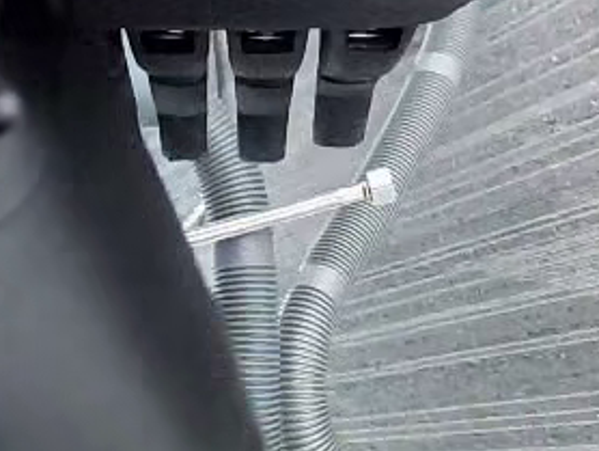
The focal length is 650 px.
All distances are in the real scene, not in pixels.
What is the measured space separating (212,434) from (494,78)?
66.0 cm

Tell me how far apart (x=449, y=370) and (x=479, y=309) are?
0.083 meters

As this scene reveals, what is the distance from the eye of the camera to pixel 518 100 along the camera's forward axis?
67.0 centimetres

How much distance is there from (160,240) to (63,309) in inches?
0.57

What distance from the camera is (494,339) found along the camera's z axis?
729 mm

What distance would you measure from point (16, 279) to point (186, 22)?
4.9cm

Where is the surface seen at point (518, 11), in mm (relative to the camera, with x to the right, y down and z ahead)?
(207, -204, 657)

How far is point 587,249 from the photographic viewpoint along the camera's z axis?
658 millimetres

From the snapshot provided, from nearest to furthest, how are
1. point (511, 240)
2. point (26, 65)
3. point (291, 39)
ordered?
point (26, 65)
point (291, 39)
point (511, 240)

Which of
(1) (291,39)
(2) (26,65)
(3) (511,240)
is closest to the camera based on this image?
(2) (26,65)

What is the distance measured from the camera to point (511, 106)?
2.211 ft

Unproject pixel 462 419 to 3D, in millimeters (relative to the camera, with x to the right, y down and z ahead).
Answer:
(181, 220, 766)

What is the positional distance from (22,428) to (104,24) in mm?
48

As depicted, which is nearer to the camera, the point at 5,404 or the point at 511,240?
the point at 5,404

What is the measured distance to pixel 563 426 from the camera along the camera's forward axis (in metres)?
0.703

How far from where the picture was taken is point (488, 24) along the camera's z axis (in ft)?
2.210

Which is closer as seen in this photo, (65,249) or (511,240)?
(65,249)

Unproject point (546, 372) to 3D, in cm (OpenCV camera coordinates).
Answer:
(25.0, 15.1, 70.4)

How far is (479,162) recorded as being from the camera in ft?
2.307

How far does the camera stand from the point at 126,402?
0.063 m

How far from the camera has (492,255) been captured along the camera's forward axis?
713 mm

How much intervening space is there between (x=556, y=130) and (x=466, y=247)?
150mm

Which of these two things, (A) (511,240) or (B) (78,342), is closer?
(B) (78,342)
